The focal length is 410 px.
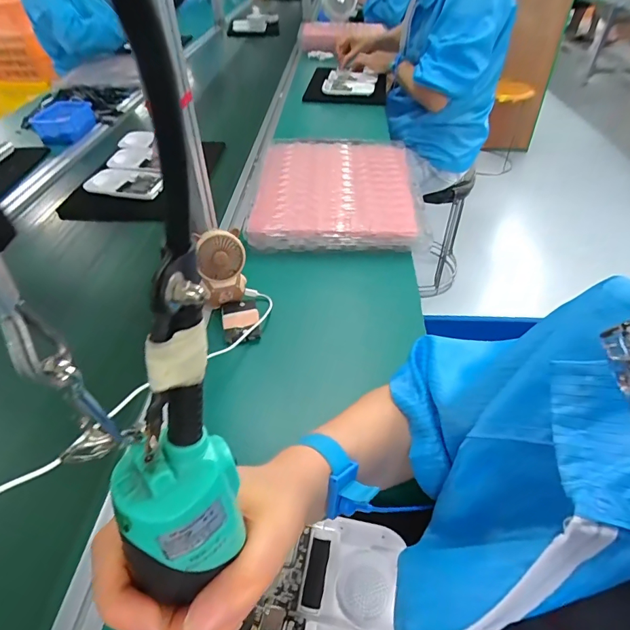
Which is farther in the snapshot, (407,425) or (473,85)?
(473,85)

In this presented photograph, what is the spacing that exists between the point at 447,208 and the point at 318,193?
858 millimetres

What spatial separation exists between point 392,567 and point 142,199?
71.3cm

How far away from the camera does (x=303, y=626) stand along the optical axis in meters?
0.307

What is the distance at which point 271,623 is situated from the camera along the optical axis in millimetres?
305

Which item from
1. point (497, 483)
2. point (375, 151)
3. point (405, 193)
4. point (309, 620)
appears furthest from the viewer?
point (375, 151)

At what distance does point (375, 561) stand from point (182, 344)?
1.024ft

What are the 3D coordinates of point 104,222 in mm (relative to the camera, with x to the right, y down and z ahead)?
(-391, -173, 755)

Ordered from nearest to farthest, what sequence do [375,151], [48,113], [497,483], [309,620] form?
[497,483] < [309,620] < [375,151] < [48,113]

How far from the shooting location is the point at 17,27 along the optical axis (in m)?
2.026

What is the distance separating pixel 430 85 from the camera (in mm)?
1020

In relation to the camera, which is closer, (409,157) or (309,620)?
(309,620)

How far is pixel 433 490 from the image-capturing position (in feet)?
1.124

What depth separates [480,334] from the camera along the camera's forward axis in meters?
0.777

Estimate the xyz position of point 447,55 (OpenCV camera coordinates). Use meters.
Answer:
(0.311, -0.612, 0.956)

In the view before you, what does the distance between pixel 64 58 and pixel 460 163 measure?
1.379 m

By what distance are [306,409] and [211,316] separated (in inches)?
10.12

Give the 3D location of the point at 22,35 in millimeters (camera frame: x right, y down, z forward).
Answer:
(-1473, -1405, 2038)

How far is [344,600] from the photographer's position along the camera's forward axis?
32.4cm

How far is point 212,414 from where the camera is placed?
0.677m

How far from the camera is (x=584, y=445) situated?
192 millimetres

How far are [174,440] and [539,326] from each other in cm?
24.5

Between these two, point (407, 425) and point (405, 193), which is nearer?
point (407, 425)
